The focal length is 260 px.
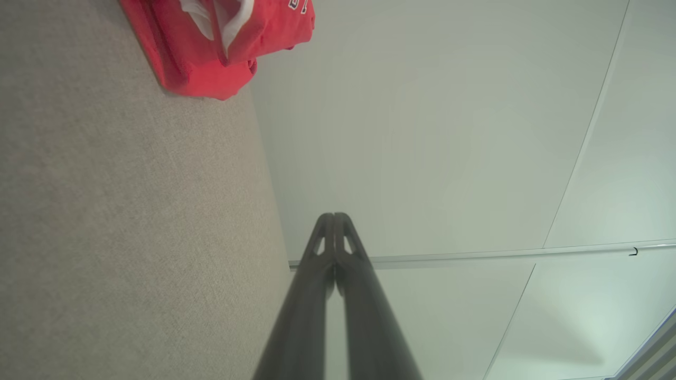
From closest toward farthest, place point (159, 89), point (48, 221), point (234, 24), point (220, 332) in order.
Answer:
point (48, 221)
point (234, 24)
point (159, 89)
point (220, 332)

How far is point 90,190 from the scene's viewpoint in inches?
5.48

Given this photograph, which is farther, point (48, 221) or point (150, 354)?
point (150, 354)

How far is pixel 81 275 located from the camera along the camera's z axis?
0.438 feet

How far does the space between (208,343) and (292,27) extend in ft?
0.93

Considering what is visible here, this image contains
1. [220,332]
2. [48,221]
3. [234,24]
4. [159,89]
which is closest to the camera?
[48,221]

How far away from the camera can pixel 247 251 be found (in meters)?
0.33

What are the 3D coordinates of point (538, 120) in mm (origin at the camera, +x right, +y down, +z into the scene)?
(428, -131, 535)

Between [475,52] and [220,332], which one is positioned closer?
[220,332]

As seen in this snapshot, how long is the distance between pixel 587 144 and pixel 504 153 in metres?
0.18

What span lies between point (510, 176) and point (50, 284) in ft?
2.41

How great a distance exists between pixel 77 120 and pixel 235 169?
18.1 centimetres

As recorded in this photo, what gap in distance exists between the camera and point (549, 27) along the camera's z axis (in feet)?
1.50

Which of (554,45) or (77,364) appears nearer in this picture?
(77,364)

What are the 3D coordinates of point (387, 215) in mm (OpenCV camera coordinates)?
(138, 88, 691)

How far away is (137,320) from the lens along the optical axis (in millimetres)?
166

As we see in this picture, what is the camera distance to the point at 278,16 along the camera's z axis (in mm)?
163

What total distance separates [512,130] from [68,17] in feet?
2.20

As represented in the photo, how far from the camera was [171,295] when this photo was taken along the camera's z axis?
0.644 feet

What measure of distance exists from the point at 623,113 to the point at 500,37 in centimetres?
31.7

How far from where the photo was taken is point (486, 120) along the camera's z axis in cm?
54.5

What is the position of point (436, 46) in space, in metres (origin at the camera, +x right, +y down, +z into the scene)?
(0.194, -0.262, 0.495)

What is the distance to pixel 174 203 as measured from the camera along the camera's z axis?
20.2 cm
